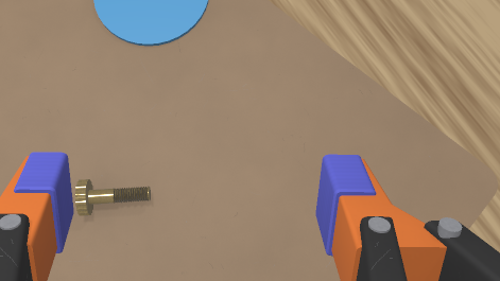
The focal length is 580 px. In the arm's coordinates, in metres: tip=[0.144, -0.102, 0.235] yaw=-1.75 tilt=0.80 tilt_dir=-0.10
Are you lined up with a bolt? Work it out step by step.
Bolt: at (105, 196)
Spot straight below the gripper: (221, 241)
Gap right in the image ≈ -0.076 m
Gap up in the image ≈ 0.027 m
Image right, in the arm's axes = (cos(yaw), sin(yaw)) = (cos(-1.75), sin(-1.75)) = (-0.178, -0.984)
Image up, in the arm's axes = (-sin(yaw), cos(yaw)) = (0.984, -0.178)
Move = gap right * image right + gap up * image up = -0.076 * (-0.178, -0.984) + 0.027 * (0.984, -0.178) = (0.040, 0.070) m
New position = tip + move = (0.144, -0.102) + (0.040, 0.070) = (0.184, -0.032) m
Length of the move = sqrt(0.040^2 + 0.070^2) = 0.081 m
Lined up (within 0.02 m)? 0.081 >= 0.02, so no
